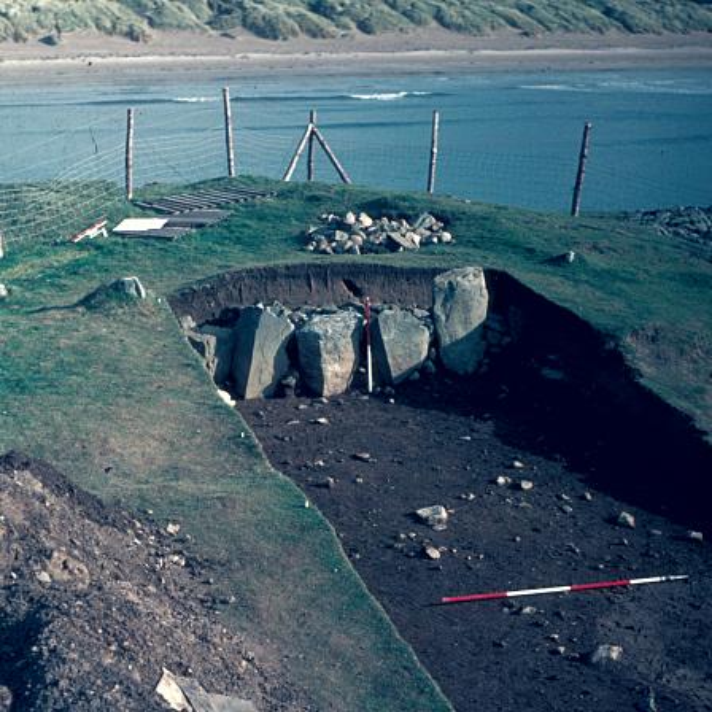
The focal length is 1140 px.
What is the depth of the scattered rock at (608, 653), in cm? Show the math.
Edges: (590, 656), (622, 652)
Real size: about 30.0 cm
Apparent size = sqrt((622 - 590)^2 + (656 - 652)^2) = 32 px
Distance from the camera = focal length * real size / apparent size = 1140 * 30.0 / 32 = 1068.8 cm
